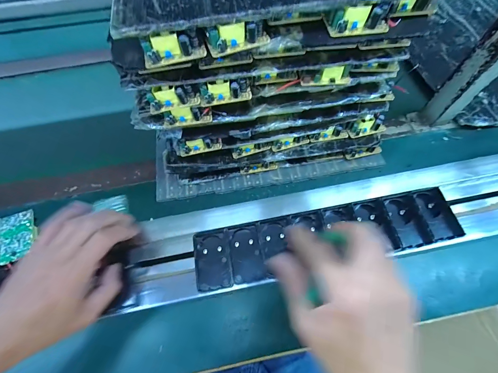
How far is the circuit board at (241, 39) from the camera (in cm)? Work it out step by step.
Opposite edges: (207, 47), (265, 32)
Actual size: about 6.2 cm
Apparent size = sqrt((265 - 207)^2 + (47 - 32)^2) = 60 px
Focal length: about 250 px
Distance = focal length * actual size / apparent size = 250 * 6.2 / 60 = 25.8 cm
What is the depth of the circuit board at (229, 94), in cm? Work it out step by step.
Opposite edges: (199, 95), (250, 88)
Actual size: about 6.3 cm
Apparent size = sqrt((250 - 199)^2 + (95 - 88)^2) = 51 px
Distance = focal length * actual size / apparent size = 250 * 6.3 / 51 = 30.9 cm
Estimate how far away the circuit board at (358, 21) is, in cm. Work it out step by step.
Opposite edges: (323, 20), (390, 14)
Actual size: about 7.1 cm
Apparent size = sqrt((390 - 323)^2 + (20 - 14)^2) = 67 px
Distance = focal length * actual size / apparent size = 250 * 7.1 / 67 = 26.5 cm
